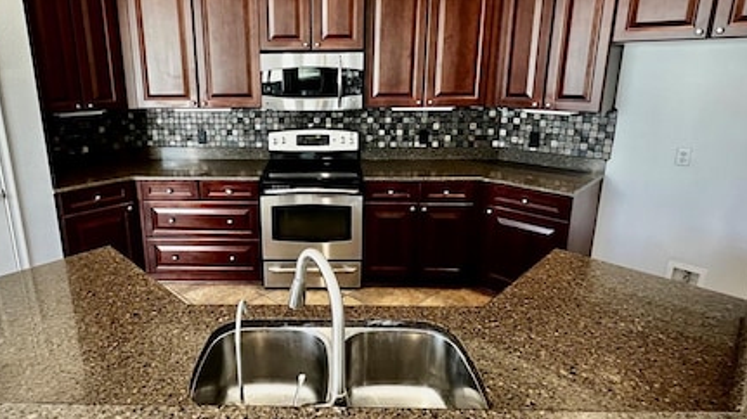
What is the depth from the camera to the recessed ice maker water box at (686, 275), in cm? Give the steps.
Opposite edges: (666, 269), (704, 278)
Real size across the view ≈ 23.6 cm
Size in the image = sqrt((704 - 666)^2 + (278 - 269)^2) = 39 px
Focal length ≈ 440 px
Distance from the camera = focal length * real size / size in the image = 440 * 23.6 / 39 = 266.3 cm
